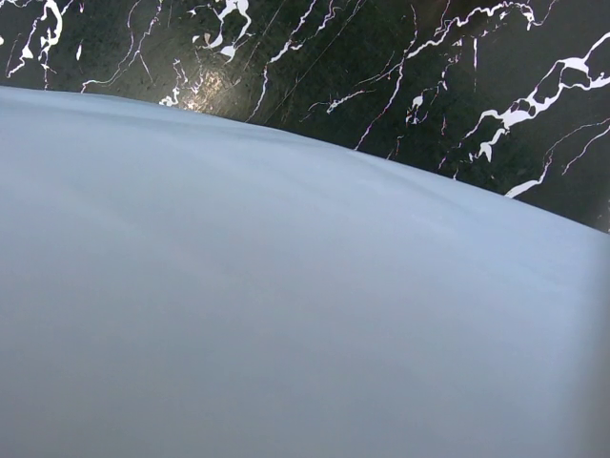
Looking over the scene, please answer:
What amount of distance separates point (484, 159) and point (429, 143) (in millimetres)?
39

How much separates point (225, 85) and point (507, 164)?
20.1 cm

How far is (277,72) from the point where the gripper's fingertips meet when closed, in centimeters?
16.5

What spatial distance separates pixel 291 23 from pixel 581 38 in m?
0.182

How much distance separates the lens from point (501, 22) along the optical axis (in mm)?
230

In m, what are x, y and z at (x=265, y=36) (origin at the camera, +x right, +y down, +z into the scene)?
(-0.029, -0.130, 0.246)

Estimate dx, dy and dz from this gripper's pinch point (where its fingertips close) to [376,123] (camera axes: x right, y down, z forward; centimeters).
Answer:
(4.8, -9.4, 10.5)

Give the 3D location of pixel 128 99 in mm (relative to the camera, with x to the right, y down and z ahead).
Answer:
(-129, -95, 265)

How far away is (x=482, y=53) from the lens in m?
0.236

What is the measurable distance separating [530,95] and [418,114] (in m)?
0.071

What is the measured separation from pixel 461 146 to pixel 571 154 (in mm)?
72

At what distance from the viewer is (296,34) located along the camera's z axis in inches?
9.61

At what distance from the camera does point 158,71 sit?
10.19 inches

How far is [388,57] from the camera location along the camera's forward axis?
24.2 centimetres

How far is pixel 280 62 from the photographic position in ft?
0.819

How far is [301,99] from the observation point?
25.5 cm

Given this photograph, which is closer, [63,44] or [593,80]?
[593,80]

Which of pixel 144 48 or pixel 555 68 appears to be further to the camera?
pixel 144 48

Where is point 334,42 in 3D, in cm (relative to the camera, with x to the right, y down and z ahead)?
(1.7, -12.5, 24.3)

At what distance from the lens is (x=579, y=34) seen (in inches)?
8.98

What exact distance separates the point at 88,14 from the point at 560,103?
1.057ft

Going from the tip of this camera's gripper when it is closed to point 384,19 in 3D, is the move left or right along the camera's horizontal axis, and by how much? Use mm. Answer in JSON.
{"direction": "right", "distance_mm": 50}

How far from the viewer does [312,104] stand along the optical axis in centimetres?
25.5

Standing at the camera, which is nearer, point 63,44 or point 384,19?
point 384,19
